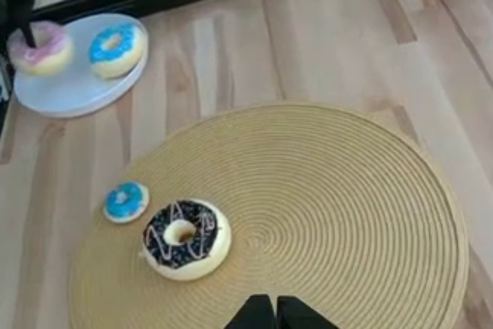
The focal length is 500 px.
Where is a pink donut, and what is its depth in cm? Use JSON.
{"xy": [43, 60], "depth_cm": 60.0}
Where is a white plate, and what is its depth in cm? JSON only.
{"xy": [66, 95], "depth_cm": 64.5}
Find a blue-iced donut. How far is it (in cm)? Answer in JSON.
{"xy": [117, 49], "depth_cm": 63.4}
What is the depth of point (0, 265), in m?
0.53
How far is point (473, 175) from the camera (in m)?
0.45
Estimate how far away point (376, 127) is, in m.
0.51
